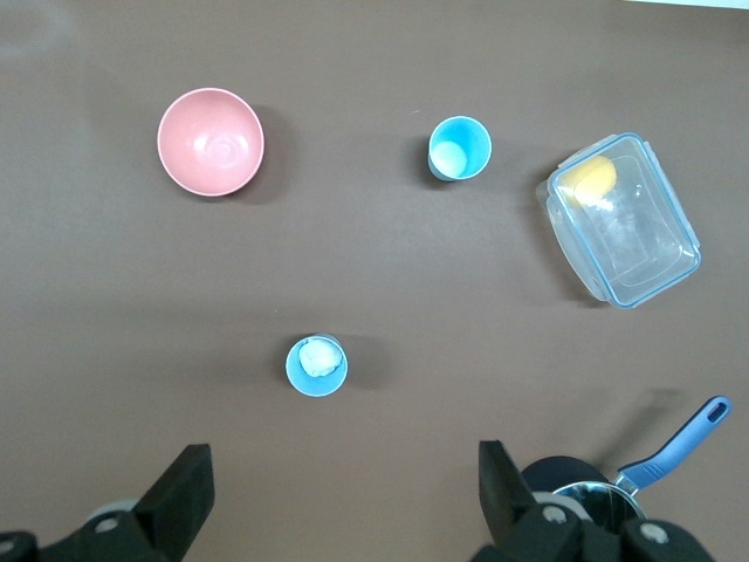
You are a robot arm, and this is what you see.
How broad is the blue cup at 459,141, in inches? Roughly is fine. 3 in
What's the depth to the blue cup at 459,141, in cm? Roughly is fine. 62 cm
